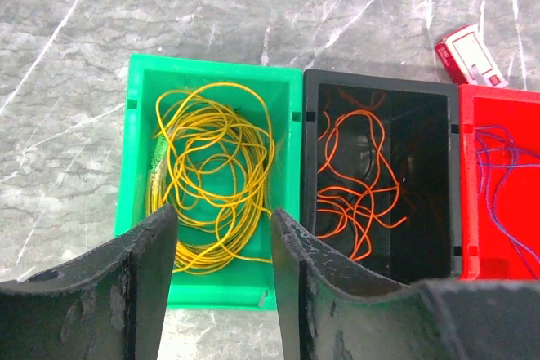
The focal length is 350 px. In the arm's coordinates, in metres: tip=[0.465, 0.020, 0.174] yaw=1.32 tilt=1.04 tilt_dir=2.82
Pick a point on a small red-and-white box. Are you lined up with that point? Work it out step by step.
Small red-and-white box: pixel (463, 54)
Spot straight below the gripper: (209, 218)
Error right in the image ~ 0.241 m
Error up in the image ~ 0.159 m
Image right, in the arm's axes = (cos(yaw), sin(yaw)) = (cos(1.32), sin(1.32)) = (0.248, 0.969)
Image up, in the arm's axes = (-sin(yaw), cos(yaw)) = (-0.969, 0.248)
Move = error right * image right + error up * image up = 0.241 * (0.248, 0.969) + 0.159 * (-0.969, 0.248) = (-0.094, 0.273) m
New position = tip + move = (0.465, 0.020) + (-0.094, 0.273) = (0.371, 0.293) m
Distance to move = sqrt((-0.094)**2 + 0.273**2) = 0.289 m
Lined up (within 0.02 m)? 0.289 >= 0.02, so no
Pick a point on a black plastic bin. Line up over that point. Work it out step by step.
Black plastic bin: pixel (415, 105)
Spot straight below the gripper: (209, 218)
Error right in the image ~ 0.162 m
Error up in the image ~ 0.091 m
Image right, in the arm's axes = (cos(yaw), sin(yaw)) = (cos(1.32), sin(1.32)) = (0.248, 0.969)
Image up, in the arm's axes = (-sin(yaw), cos(yaw)) = (-0.969, 0.248)
Move = error right * image right + error up * image up = 0.162 * (0.248, 0.969) + 0.091 * (-0.969, 0.248) = (-0.048, 0.180) m
New position = tip + move = (0.465, 0.020) + (-0.048, 0.180) = (0.417, 0.200) m
Distance to move = sqrt((-0.048)**2 + 0.180**2) = 0.186 m
Lined up before moving (within 0.02 m)? 0.186 >= 0.02, so no
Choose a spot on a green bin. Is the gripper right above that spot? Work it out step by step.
Green bin: pixel (237, 287)
Spot straight below the gripper: (209, 218)
Error right in the image ~ 0.021 m
Error up in the image ~ -0.053 m
Image right, in the arm's axes = (cos(yaw), sin(yaw)) = (cos(1.32), sin(1.32)) = (0.248, 0.969)
Image up, in the arm's axes = (-sin(yaw), cos(yaw)) = (-0.969, 0.248)
Move = error right * image right + error up * image up = 0.021 * (0.248, 0.969) + (-0.053) * (-0.969, 0.248) = (0.057, 0.007) m
New position = tip + move = (0.465, 0.020) + (0.057, 0.007) = (0.522, 0.027) m
Distance to move = sqrt(0.057**2 + 0.007**2) = 0.057 m
Lined up (within 0.02 m)? 0.057 >= 0.02, so no
